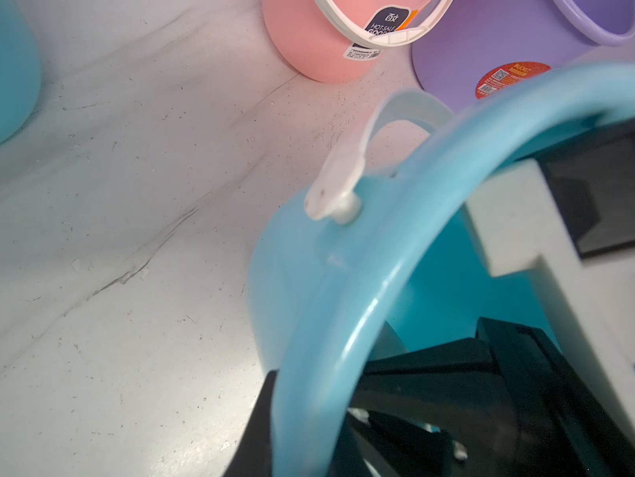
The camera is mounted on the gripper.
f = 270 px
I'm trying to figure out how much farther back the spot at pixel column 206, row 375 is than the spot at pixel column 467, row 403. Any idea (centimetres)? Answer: Roughly 16.0 centimeters.
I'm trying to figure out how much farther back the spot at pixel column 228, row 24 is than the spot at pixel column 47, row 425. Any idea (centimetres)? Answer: Roughly 12.1 centimeters.
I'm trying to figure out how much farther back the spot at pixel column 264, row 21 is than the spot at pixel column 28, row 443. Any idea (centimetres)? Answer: Roughly 14.7 centimeters.
